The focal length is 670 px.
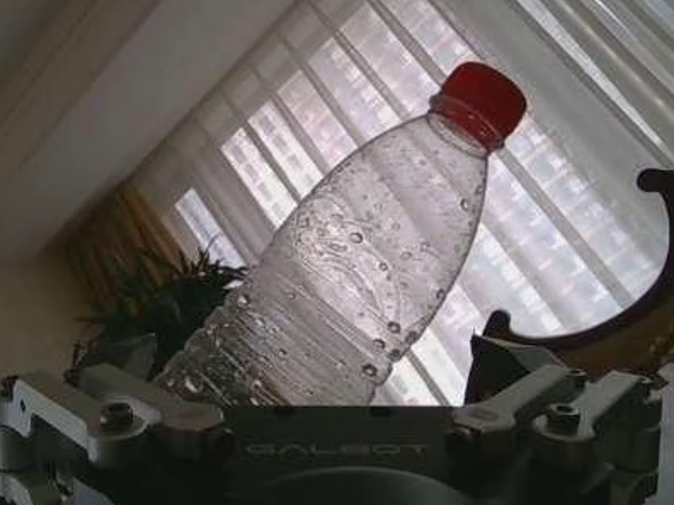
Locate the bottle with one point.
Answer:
(342, 267)

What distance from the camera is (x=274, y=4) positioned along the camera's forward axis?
2449 millimetres

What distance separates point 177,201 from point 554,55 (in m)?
1.706

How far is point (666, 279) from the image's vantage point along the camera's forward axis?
172.8 centimetres

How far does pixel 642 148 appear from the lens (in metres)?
2.242

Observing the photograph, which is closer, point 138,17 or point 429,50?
point 138,17

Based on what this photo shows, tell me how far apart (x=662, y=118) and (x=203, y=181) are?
1.820 metres

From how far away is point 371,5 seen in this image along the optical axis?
2540 millimetres

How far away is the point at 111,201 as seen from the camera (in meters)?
2.979

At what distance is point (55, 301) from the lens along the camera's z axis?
9.623 feet

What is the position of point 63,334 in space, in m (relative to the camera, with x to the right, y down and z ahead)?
(-1.195, 0.358, 2.868)

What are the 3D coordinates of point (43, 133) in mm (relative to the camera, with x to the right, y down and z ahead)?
(-998, -404, 2170)

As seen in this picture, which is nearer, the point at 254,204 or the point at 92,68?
the point at 92,68

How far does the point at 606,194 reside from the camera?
90.45 inches

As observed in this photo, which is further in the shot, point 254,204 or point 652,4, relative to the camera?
point 254,204

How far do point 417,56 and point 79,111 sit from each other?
4.104ft

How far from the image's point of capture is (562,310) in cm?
239.9

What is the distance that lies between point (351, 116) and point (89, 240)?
1376 millimetres
